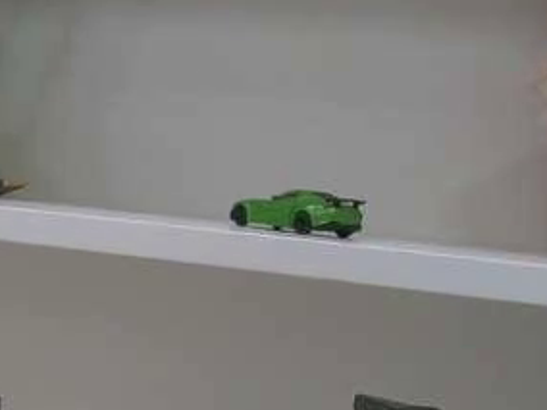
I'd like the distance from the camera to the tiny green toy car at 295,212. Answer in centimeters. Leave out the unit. 42.6
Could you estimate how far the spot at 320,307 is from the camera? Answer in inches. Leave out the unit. 23.8
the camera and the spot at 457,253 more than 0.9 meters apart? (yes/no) no
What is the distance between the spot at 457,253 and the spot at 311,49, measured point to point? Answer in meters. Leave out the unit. 0.268
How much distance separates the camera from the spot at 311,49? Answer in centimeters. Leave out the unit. 60.7
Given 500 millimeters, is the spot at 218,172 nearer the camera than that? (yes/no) no
